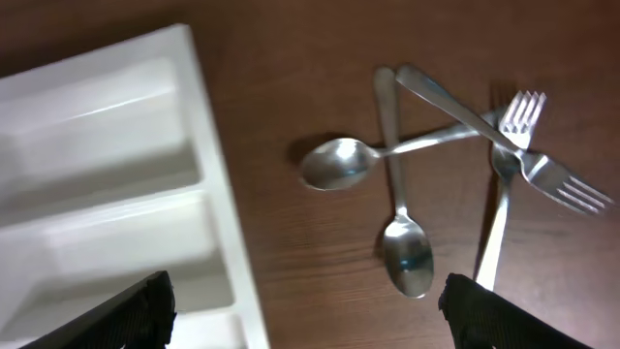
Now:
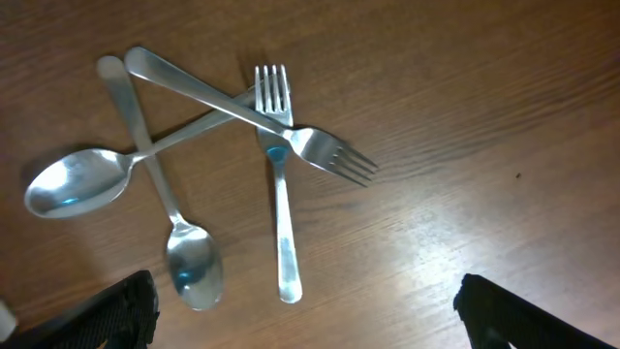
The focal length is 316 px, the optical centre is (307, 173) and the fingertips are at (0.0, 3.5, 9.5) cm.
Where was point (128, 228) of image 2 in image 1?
[353, 211]
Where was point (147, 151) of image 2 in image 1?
[392, 149]
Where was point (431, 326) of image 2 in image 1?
out of view
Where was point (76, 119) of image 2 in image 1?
[344, 113]
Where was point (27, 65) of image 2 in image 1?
[324, 67]
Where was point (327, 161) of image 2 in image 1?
[553, 188]
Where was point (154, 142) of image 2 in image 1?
[400, 142]
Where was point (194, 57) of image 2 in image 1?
[452, 79]
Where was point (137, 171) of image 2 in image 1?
[379, 164]
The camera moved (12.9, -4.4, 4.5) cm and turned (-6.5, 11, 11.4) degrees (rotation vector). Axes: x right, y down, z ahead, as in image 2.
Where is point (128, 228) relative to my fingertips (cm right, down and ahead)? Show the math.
Match in image 1: (353, 211)
Lens distortion: small
Corrected for the turn = (353, 211) rotated by (6.5, -11, -11.4) degrees = (295, 171)
Parallax in x = 295 - 128 = 167 px
Pixels from centre = 295 - 307 = -12 px
Depth = (focal length * move right - pixels from centre * move ahead) / parallax = (316 * 12.9 - (-12) * 4.5) / 167 = (4076.4 - (-54)) / 167 = 4130.4 / 167 = 24.7 cm
Right of the camera = (x - centre x) * depth / focal length = (128 - 307) * 24.7 / 316 = -14.0 cm
Down from the camera = (y - centre y) * depth / focal length = (228 - 173) * 24.7 / 316 = 4.3 cm
Offset = (right, down, depth) - fingertips = (-14.0, 4.3, 24.7) - (0.0, 3.5, 9.5) = (-14.0, 0.8, 15.2) cm
Between the fingers? no
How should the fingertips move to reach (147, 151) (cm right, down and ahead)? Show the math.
Match in image 1: (392, 149)
Lens distortion: small
Corrected for the turn = (392, 149) rotated by (6.5, -11, -11.4) degrees = (321, 104)
Parallax in x = 321 - 147 = 174 px
Pixels from centre = 321 - 307 = 14 px
Depth = (focal length * move right - pixels from centre * move ahead) / parallax = (316 * 12.9 - 14 * 4.5) / 174 = (4076.4 - 63) / 174 = 4013.4 / 174 = 23.1 cm
Right of the camera = (x - centre x) * depth / focal length = (147 - 307) * 23.1 / 316 = -11.7 cm
Down from the camera = (y - centre y) * depth / focal length = (151 - 173) * 23.1 / 316 = -1.6 cm
Offset = (right, down, depth) - fingertips = (-11.7, -1.6, 23.1) - (0.0, 3.5, 9.5) = (-11.7, -5.1, 13.6) cm
Between the fingers? no
